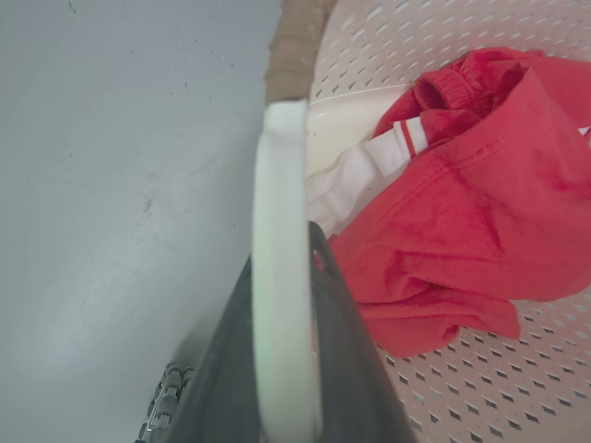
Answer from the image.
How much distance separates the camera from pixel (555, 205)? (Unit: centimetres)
18.5 centimetres

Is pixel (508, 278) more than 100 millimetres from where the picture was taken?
yes

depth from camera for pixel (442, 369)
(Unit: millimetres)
234 millimetres

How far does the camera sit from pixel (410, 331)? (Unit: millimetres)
231 millimetres

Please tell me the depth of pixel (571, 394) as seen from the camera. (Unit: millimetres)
203 millimetres

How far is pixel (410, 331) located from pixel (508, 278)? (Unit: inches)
3.2 inches

